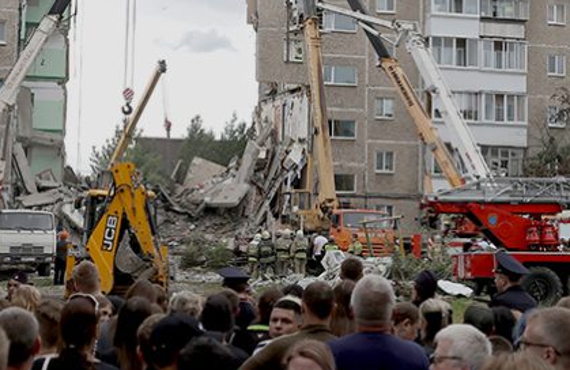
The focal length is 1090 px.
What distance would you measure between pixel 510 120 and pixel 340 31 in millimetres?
9682

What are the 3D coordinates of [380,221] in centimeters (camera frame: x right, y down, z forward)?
(317, 120, 3612)

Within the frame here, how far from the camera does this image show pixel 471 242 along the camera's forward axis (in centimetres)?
2824

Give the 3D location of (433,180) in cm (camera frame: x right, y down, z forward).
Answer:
(696, -22, 5091)

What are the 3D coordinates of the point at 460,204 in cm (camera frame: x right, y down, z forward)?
(461, 52, 2850)

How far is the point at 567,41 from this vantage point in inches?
2193

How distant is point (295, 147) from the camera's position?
4757 cm

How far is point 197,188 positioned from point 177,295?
4618 centimetres

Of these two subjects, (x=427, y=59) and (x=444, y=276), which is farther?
(x=427, y=59)

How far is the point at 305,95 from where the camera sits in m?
47.4

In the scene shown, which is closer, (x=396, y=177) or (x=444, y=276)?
(x=444, y=276)

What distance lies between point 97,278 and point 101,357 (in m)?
1.80

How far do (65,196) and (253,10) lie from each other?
513 inches

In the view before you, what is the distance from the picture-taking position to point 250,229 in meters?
47.0

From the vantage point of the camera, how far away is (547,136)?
178 ft

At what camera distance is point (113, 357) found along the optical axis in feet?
23.2

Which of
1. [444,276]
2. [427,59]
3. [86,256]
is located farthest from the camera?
[427,59]

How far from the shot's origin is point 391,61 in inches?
1500

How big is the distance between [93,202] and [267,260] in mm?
10176

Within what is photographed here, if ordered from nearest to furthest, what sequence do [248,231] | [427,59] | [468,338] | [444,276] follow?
1. [468,338]
2. [444,276]
3. [427,59]
4. [248,231]

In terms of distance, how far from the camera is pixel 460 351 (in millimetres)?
5170

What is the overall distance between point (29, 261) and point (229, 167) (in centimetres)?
2291

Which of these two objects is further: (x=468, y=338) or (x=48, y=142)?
(x=48, y=142)
